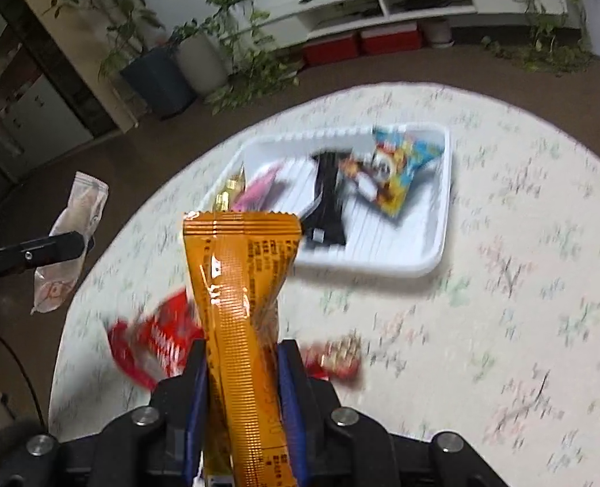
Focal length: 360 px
- Compute the depth of the spot at pixel (34, 210) in camera coordinates. A rough figure will do.
- ~8 ft
- Compute the depth of the spot at pixel (95, 319) in camera coordinates. A rough figure will do.
- ~1 ft
- Compute the depth of the spot at pixel (251, 33) in camera coordinates. A rough figure will do.
- ~6 ft
